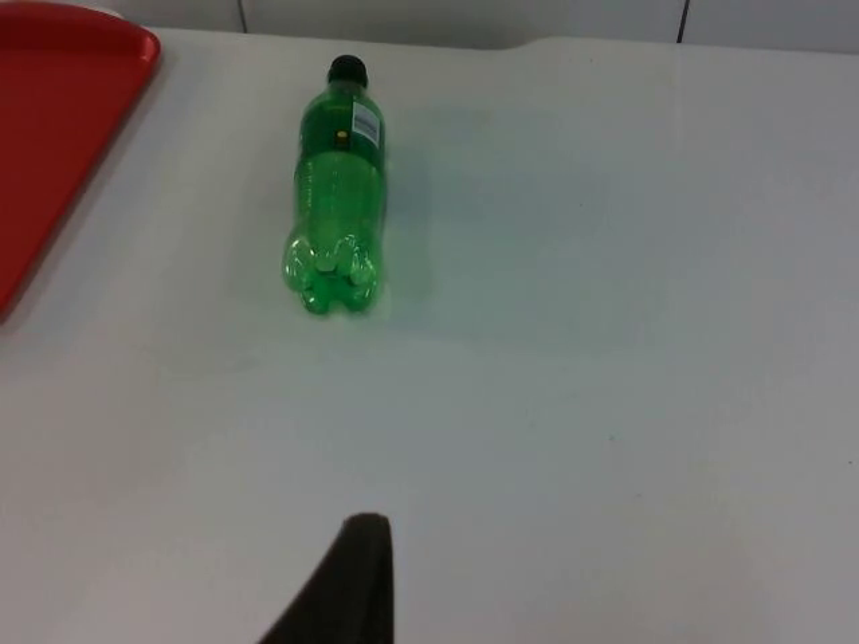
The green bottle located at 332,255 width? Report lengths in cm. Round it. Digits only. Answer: 6
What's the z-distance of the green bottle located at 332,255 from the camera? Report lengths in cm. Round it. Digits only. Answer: 49
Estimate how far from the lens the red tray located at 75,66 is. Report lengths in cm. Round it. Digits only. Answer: 71
